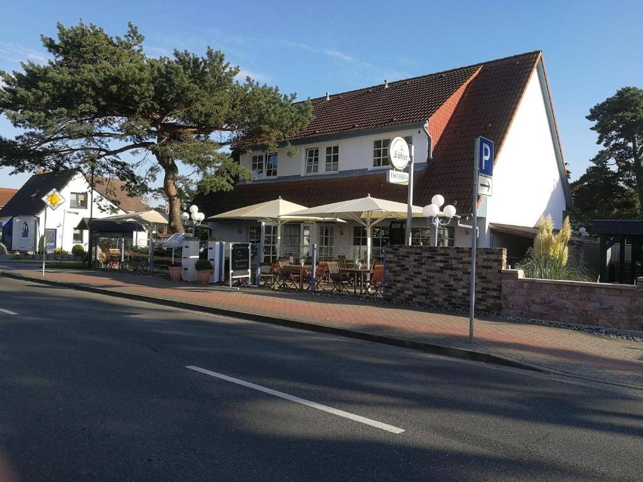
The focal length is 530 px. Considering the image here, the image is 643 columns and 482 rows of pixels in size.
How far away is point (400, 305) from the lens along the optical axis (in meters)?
12.8

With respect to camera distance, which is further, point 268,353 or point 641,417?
point 268,353

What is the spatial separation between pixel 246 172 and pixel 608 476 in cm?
1967

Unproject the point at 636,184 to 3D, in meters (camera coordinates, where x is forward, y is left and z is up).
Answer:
(32.84, -19.51, 3.52)

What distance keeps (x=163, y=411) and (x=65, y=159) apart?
20468mm

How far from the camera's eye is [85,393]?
5.47m

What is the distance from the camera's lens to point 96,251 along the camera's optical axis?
2386cm

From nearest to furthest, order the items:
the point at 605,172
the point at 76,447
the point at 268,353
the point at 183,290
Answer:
the point at 76,447 < the point at 268,353 < the point at 183,290 < the point at 605,172

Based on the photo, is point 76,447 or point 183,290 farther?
point 183,290

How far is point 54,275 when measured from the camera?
19.6m

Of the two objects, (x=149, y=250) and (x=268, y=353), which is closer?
(x=268, y=353)

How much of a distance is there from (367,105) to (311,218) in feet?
23.1

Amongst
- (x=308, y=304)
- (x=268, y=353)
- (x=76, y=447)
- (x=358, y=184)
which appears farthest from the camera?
(x=358, y=184)

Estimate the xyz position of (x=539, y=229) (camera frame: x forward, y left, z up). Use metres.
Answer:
(12.56, -5.17, 0.28)

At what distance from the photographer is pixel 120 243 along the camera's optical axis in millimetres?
25484

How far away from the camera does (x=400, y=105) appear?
20953mm

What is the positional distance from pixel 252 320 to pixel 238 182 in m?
15.0

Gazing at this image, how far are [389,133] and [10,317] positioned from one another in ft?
46.0

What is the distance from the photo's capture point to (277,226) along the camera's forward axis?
2303 cm

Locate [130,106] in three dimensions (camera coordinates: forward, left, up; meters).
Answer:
(20.33, 7.31, 5.16)

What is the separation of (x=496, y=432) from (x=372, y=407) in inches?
47.6

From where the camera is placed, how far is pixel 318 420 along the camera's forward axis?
16.0 feet

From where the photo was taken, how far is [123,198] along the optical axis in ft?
167
